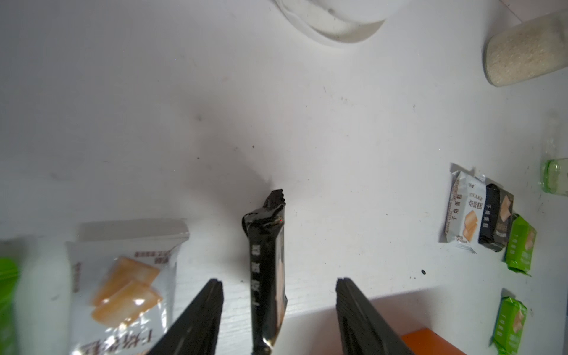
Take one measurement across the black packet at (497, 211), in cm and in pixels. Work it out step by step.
True size: about 7.6 cm
Edges: (492, 249), (501, 188)
Apparent size = sqrt((501 - 492)^2 + (249 - 188)^2) = 62 px
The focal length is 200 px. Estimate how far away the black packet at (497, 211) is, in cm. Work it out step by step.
Depth = focal length * true size / apparent size = 200 * 7.6 / 62 = 24.5 cm
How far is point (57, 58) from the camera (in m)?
0.10
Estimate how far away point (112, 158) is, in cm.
10.7
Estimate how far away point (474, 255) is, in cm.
26.0
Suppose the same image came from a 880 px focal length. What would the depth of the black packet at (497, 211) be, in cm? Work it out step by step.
Depth = focal length * true size / apparent size = 880 * 7.6 / 62 = 107.9 cm
